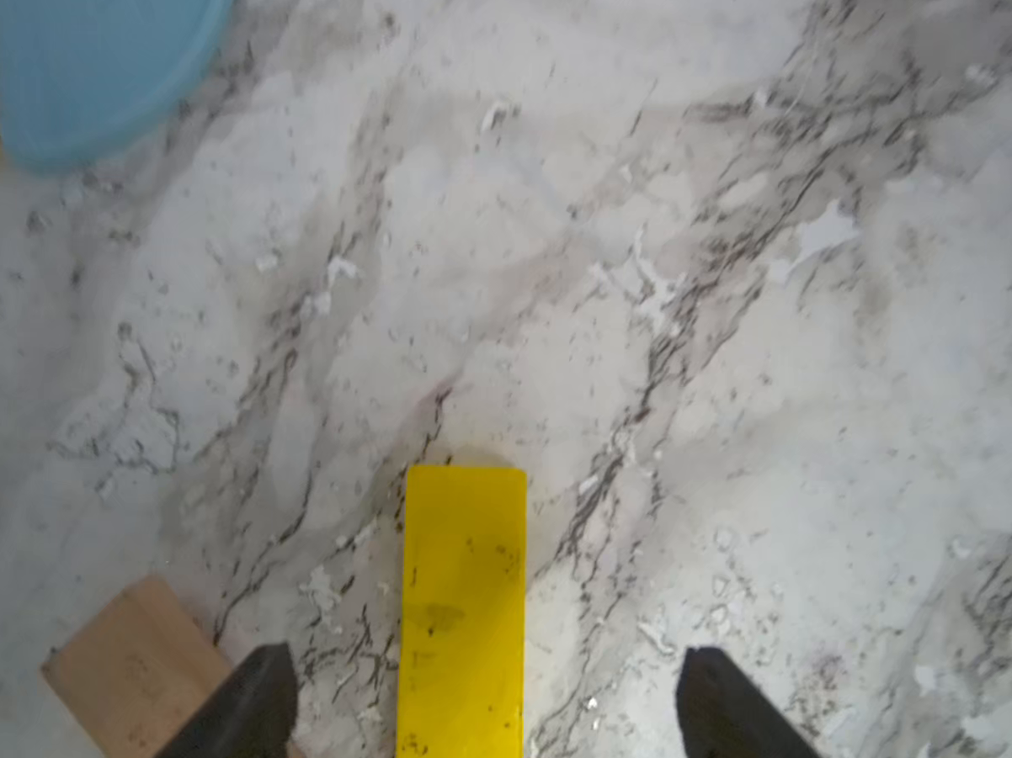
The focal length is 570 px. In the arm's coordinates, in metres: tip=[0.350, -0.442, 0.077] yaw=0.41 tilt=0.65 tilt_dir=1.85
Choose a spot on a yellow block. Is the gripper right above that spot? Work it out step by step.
Yellow block: pixel (460, 649)
Going straight down, the gripper lands at: (464, 603)
Offset right in the picture ≈ -0.001 m
Offset up in the picture ≈ -0.010 m
Picture right, in the arm's axes = (cos(yaw), sin(yaw)) = (cos(0.41), sin(0.41)) = (0.917, 0.399)
Picture up, in the arm's axes = (-sin(yaw), cos(yaw)) = (-0.399, 0.917)
Move = offset right · picture right + offset up · picture up = -0.001 · (0.917, 0.399) + (-0.010) · (-0.399, 0.917) = (0.003, -0.010) m
Target = tip + move = (0.350, -0.442) + (0.003, -0.010) = (0.353, -0.452) m
Distance to move = √(0.003² + (-0.010)²) = 0.010 m
Lined up (within 0.02 m)? 0.010 < 0.02, so yes
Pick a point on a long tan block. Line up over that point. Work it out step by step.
Long tan block: pixel (130, 674)
Going straight down, the gripper lands at: (464, 603)
Offset right in the picture ≈ -0.077 m
Offset up in the picture ≈ -0.014 m
Picture right, in the arm's axes = (cos(yaw), sin(yaw)) = (cos(0.41), sin(0.41)) = (0.917, 0.399)
Picture up, in the arm's axes = (-sin(yaw), cos(yaw)) = (-0.399, 0.917)
Move = offset right · picture right + offset up · picture up = -0.077 · (0.917, 0.399) + (-0.014) · (-0.399, 0.917) = (-0.065, -0.044) m
Target = tip + move = (0.350, -0.442) + (-0.065, -0.044) = (0.285, -0.486) m
Distance to move = √((-0.065)² + (-0.044)²) = 0.078 m
Lined up to begin with (within 0.02 m)? 0.078 ≥ 0.02, so no
